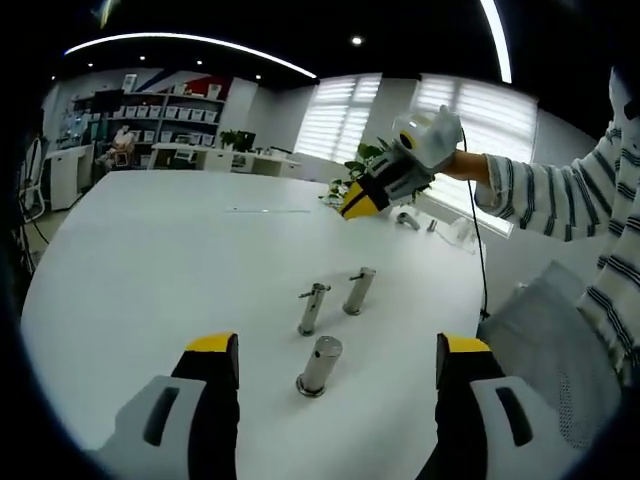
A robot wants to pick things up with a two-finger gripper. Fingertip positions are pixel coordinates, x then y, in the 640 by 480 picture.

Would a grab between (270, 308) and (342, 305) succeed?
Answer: Yes

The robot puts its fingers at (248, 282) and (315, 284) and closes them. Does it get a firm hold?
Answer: No

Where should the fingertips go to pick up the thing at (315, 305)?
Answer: [[301, 291], [325, 331]]

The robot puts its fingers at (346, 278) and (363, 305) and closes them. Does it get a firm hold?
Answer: Yes

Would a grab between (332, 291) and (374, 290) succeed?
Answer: Yes

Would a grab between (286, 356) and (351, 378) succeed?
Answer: Yes

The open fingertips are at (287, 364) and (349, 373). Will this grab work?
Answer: Yes

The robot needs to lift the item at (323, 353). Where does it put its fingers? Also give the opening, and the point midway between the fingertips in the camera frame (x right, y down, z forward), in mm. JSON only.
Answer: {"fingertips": [[287, 358], [350, 376]], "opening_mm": 52, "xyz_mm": [-11, 97, 146]}

